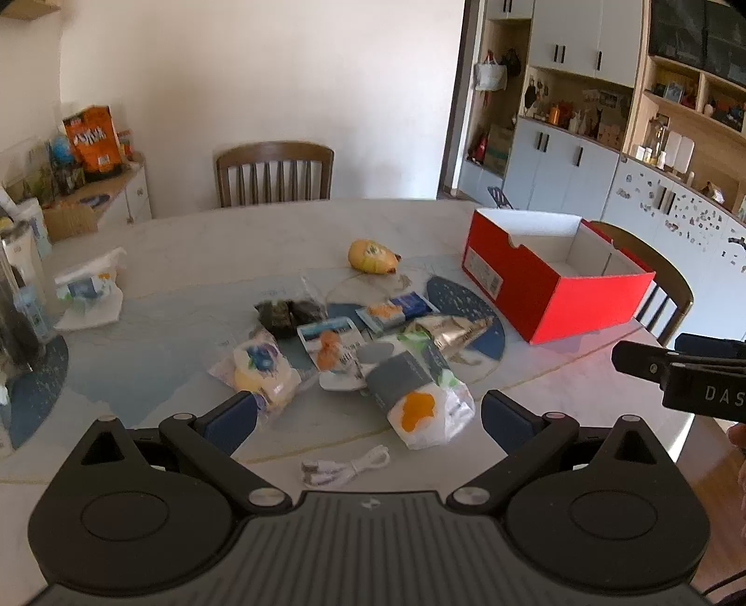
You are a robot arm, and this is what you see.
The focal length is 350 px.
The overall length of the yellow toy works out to 3 inches.
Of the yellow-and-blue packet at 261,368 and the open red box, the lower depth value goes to the yellow-and-blue packet.
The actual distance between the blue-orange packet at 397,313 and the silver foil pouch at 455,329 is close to 4 inches.
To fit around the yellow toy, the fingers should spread 2 inches.
